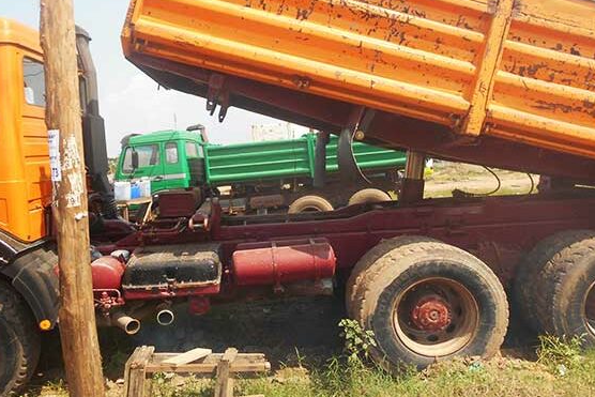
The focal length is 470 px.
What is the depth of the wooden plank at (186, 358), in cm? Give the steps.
Endpoints: (163, 365), (211, 349)
Actual size ~ 34.3 cm
Apparent size = sqrt((211 - 163)**2 + (365 - 349)**2) = 51 px
Distance from the camera = focal length * actual size / apparent size = 470 * 34.3 / 51 = 316.1 cm
